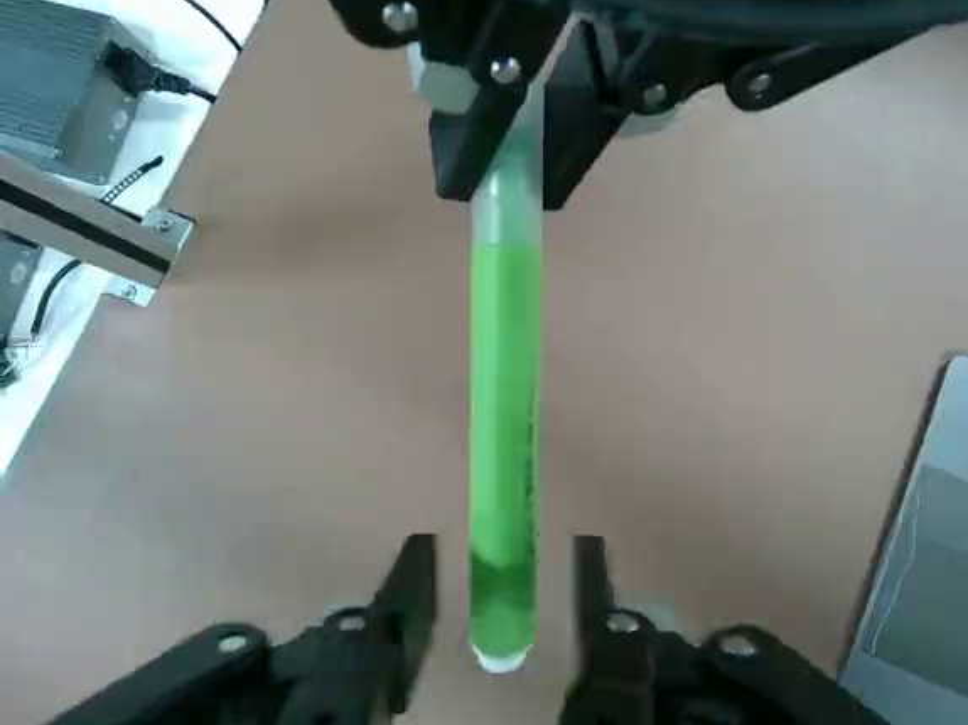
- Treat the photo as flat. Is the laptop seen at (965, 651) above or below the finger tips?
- Below.
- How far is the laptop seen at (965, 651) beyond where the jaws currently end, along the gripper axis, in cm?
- 26.4 cm.
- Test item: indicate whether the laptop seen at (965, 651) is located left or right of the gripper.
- Right.
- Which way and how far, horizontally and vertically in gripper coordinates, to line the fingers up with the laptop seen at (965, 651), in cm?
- Right 28.8 cm and down 18.2 cm.
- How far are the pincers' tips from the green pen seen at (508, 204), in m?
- 0.086 m.
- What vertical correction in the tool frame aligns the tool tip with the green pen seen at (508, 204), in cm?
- Up 8.6 cm.
